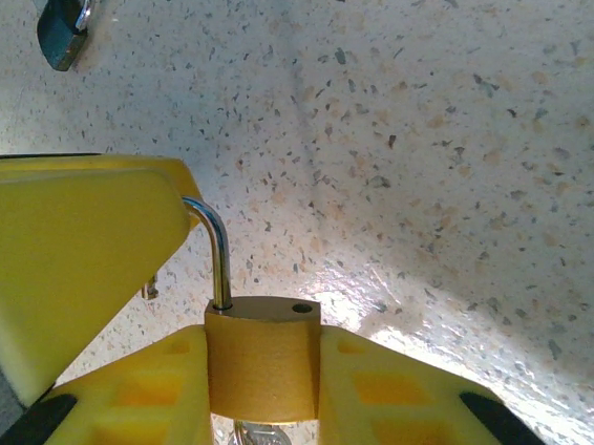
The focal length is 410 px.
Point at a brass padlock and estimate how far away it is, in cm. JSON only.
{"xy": [260, 366], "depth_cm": 8.2}
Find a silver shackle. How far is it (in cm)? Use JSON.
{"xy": [218, 257], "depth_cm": 8.7}
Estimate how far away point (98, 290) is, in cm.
6.6
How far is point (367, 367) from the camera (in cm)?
7.2
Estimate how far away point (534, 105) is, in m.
0.09
